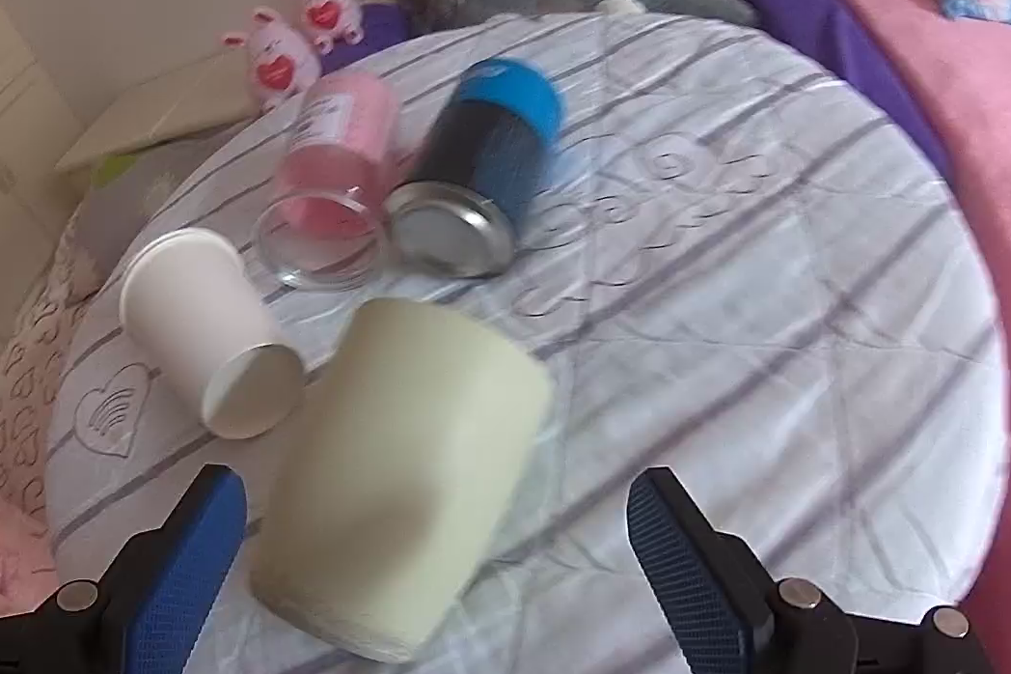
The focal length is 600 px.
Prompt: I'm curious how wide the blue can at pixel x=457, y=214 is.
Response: around 5.8 centimeters

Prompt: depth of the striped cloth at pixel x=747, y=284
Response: around 23.1 centimeters

